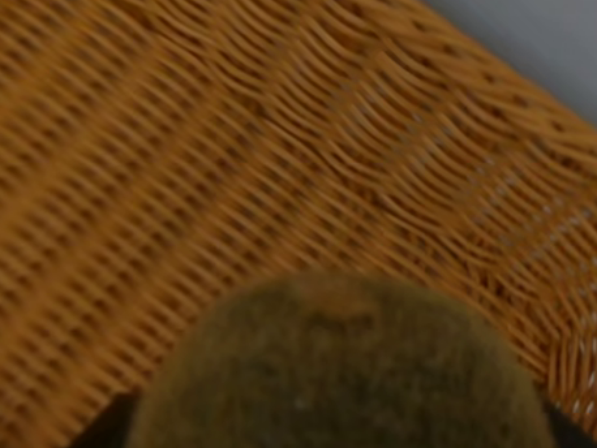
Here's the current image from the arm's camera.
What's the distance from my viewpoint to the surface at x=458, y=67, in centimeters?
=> Roughly 21.4 cm.
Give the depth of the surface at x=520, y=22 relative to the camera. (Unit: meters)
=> The surface at x=520, y=22 sits about 0.239 m away.
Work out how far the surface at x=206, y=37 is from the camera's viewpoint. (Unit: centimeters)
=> 24.7 cm or so.
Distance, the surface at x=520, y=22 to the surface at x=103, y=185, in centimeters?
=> Just about 13.6 cm.
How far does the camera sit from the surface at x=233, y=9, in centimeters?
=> Close to 23.7 cm.
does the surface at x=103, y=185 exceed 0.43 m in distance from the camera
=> no
